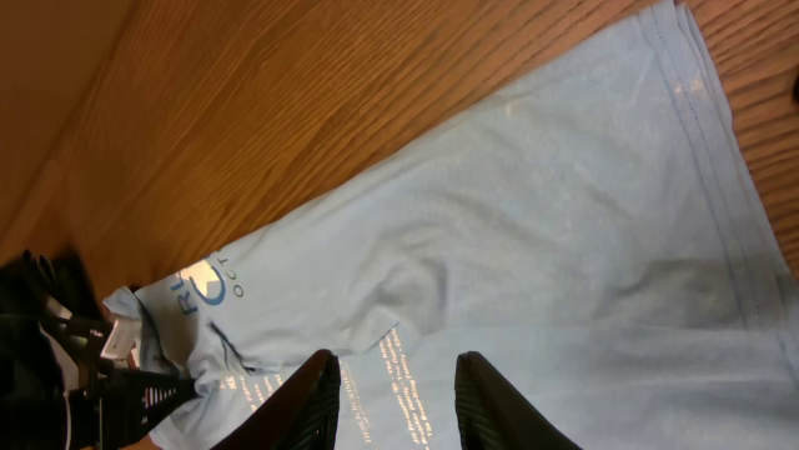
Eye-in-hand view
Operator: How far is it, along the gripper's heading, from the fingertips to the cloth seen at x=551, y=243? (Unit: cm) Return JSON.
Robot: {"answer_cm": 15.8}
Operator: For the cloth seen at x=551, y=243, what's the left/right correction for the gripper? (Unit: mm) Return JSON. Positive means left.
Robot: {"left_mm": -98}
